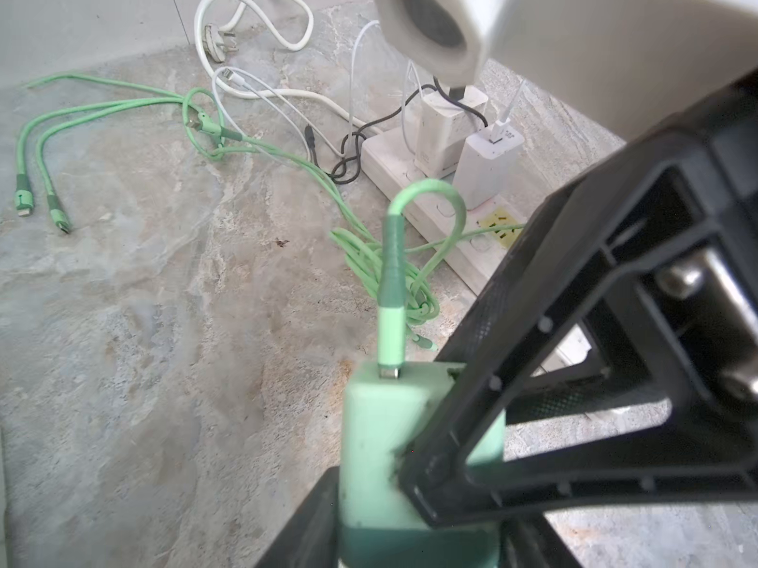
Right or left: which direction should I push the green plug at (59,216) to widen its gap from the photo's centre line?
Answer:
Left
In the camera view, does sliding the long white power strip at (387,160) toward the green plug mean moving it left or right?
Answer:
Left
